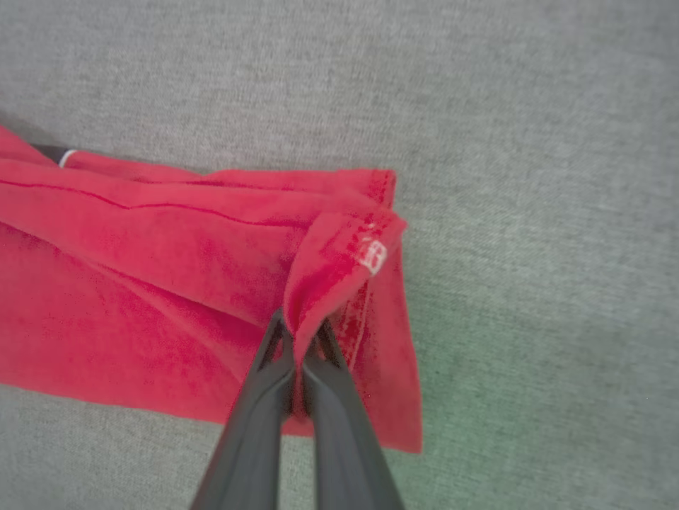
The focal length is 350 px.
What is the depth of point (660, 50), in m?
0.11
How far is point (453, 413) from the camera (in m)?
0.12
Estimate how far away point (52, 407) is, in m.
0.16
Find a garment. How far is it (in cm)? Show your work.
Pixel: (83, 280)
Edges: (94, 401), (148, 163)
Size in pixels = √((148 − 94)² + (401 − 163)²) = 244 px
Physical size ≈ 10.4 cm
Depth = focal length × physical size / size in pixels = 350 × 10.4 / 244 = 14.9 cm
